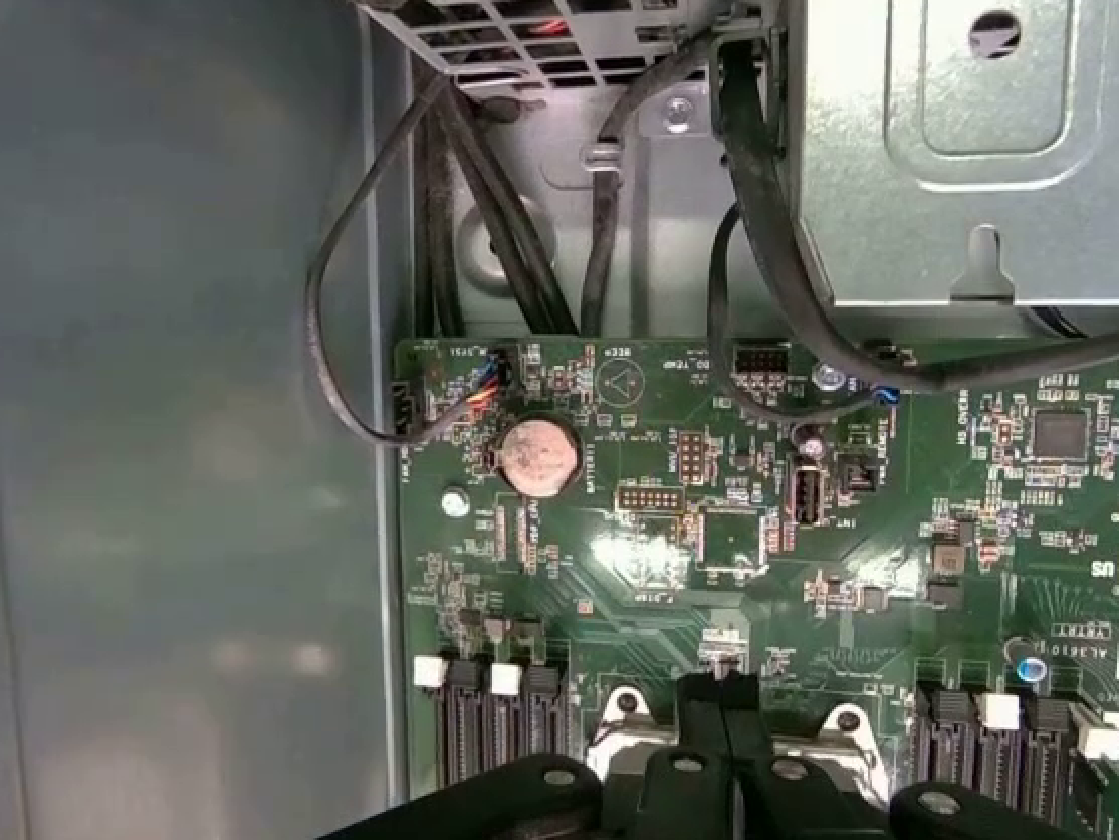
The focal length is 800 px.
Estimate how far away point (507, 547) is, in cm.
21.0
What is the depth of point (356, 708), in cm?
19.8
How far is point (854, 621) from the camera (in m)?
0.194
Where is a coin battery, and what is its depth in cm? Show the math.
Pixel: (537, 457)
Edge pixels: (511, 428), (567, 483)
Apparent size = sqrt((567 - 511)**2 + (483 - 428)**2) = 78 px
True size ~ 1.9 cm
Depth = focal length * true size / apparent size = 800 * 1.9 / 78 = 19.5 cm
